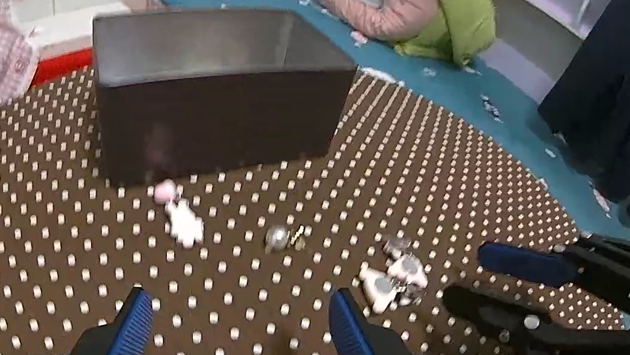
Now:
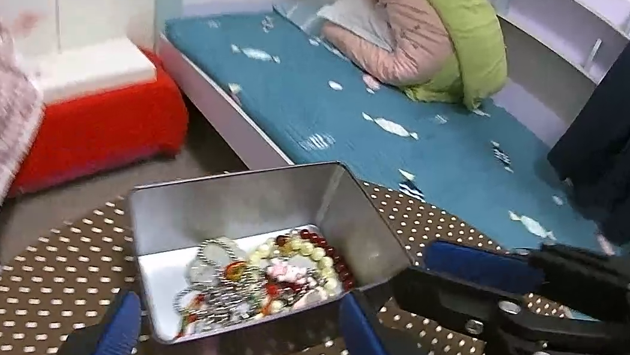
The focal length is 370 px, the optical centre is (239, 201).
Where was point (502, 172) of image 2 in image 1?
[493, 123]
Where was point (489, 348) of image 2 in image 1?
on the gripper
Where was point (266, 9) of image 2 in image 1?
out of view
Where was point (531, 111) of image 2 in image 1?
[522, 71]
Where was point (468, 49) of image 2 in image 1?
[455, 5]
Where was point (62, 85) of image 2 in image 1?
[56, 43]
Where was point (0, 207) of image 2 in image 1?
out of view
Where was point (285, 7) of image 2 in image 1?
out of view
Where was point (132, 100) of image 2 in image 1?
hidden
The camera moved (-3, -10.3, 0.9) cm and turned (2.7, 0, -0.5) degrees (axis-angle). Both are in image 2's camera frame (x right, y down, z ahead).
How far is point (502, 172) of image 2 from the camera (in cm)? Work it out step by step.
In image 1: (493, 123)
Lens distortion: too large to triangulate
Depth ≈ 93.5 cm
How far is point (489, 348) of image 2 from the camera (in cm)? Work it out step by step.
In image 1: it moves with the camera, so can't triangulate
Depth ≈ 9.5 cm
